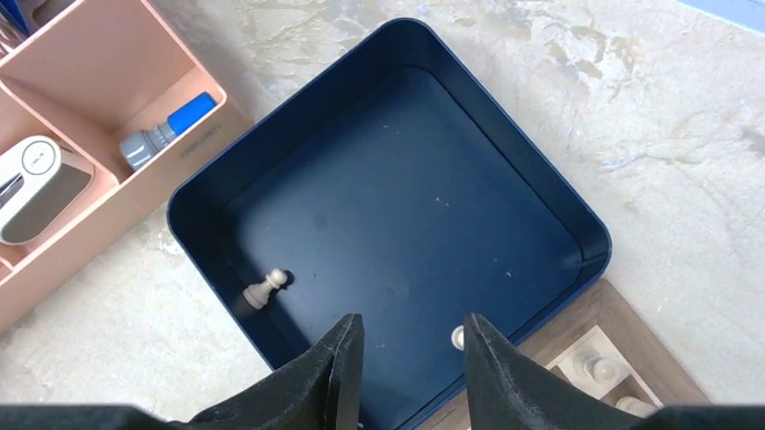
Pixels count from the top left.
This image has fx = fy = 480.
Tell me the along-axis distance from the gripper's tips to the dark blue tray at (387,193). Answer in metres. Around 0.157 meters
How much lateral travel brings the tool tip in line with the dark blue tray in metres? 0.018 meters to the left
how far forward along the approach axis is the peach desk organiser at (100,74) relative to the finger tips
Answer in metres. Around 0.184 meters
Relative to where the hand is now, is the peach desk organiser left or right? Left
